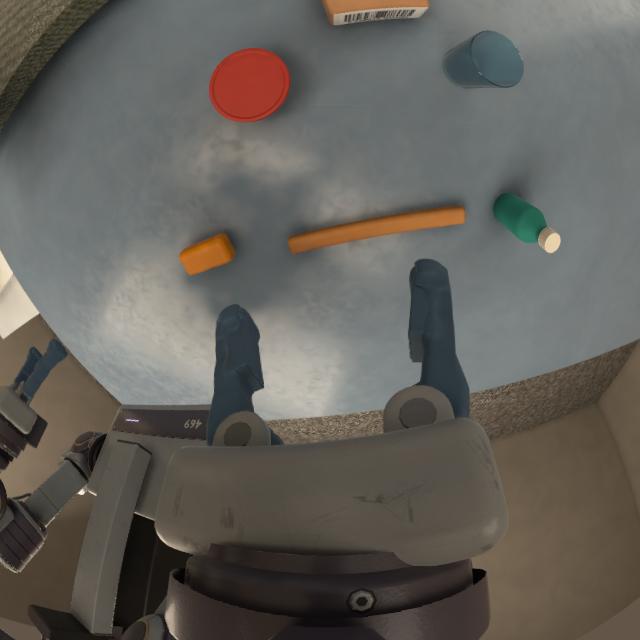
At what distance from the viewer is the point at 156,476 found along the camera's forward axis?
12.20 inches

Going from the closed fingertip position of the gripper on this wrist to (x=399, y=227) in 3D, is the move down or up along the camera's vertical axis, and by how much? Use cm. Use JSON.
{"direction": "up", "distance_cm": 13.6}

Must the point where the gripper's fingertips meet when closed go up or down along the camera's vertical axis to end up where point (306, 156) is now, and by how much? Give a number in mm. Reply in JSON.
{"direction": "up", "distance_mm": 233}

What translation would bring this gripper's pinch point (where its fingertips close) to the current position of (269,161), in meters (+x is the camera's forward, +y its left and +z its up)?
(0.237, 0.080, 0.230)

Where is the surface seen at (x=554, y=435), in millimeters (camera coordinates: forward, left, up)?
(2363, -3012, -1483)

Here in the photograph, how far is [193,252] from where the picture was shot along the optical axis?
16.83 inches

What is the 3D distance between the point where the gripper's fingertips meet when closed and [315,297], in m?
0.403

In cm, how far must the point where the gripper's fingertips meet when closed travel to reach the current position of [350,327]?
45.4

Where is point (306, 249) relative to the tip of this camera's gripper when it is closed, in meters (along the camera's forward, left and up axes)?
(0.313, 0.026, 0.106)

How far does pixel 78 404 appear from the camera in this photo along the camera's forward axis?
199.2 cm

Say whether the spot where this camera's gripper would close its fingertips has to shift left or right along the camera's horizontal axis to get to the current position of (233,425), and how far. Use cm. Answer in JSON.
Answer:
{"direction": "left", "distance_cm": 2.9}

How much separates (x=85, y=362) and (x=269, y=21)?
112.7 centimetres

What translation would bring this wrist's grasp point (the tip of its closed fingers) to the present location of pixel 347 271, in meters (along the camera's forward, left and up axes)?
(0.361, -0.046, 0.078)

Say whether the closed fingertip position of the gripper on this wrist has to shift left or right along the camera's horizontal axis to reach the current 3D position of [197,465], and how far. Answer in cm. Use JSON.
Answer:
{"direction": "left", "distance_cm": 3.1}

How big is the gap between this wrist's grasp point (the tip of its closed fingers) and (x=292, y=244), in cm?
33.0

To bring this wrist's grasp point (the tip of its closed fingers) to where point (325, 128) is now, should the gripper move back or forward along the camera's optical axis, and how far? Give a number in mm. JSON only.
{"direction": "forward", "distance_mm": 202}

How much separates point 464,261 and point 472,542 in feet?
1.679

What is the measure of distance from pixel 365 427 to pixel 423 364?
2536mm

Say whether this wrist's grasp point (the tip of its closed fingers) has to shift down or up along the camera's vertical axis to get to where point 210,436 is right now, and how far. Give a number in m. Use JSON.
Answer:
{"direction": "down", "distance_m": 0.046}

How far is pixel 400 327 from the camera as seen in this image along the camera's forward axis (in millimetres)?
566
